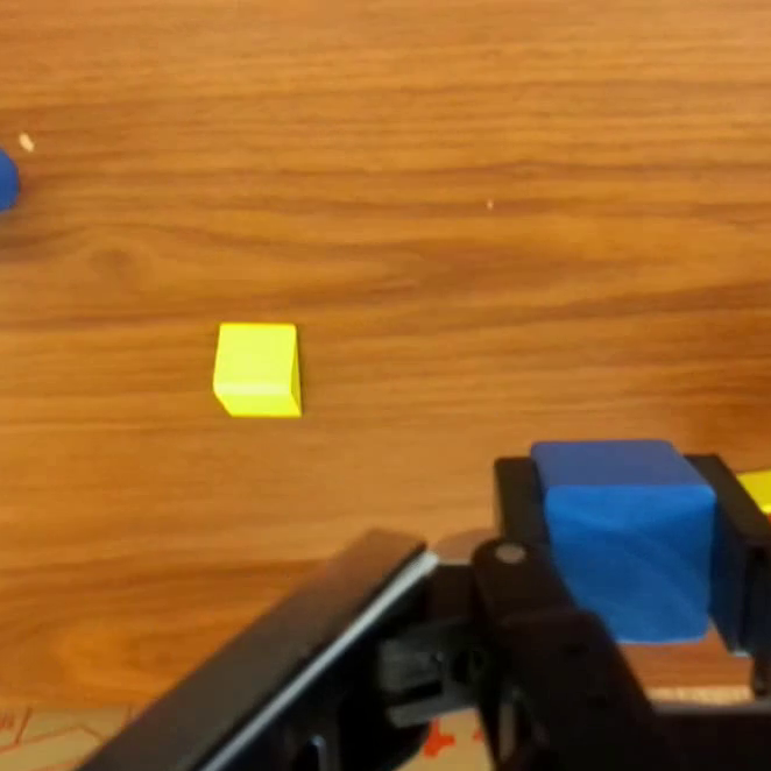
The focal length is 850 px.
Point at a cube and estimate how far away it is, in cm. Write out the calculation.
Location: (627, 559)
Opposite edges: (623, 440), (630, 643)
Apparent size = √((630 - 623)² + (643 - 440)²) = 203 px
Actual size ≈ 4.0 cm
Depth = focal length · actual size / apparent size = 850 · 4.0 / 203 = 16.7 cm
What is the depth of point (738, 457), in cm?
36.2
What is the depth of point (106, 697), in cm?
42.7
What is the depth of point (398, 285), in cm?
32.9
